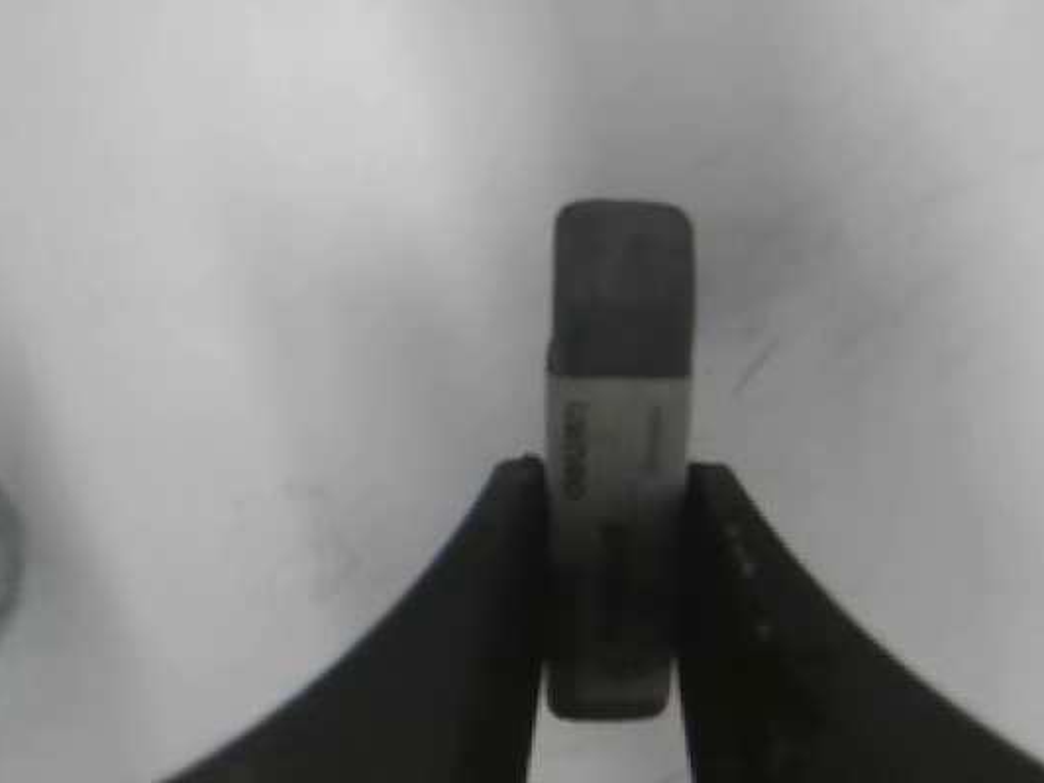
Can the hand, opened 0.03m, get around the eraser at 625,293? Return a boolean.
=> True
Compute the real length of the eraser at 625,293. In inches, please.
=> 2.4in
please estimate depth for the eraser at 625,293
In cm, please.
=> 10.4cm
